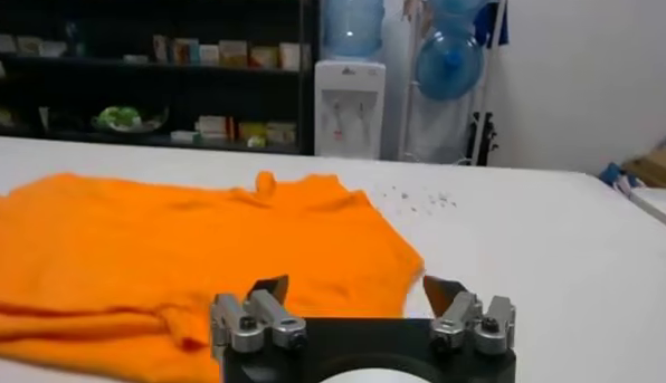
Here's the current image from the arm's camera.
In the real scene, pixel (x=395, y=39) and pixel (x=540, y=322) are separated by 167.7 centimetres, point to point.
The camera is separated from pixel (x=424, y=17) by 150.8 centimetres.
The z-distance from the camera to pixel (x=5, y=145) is 70.7 centimetres.
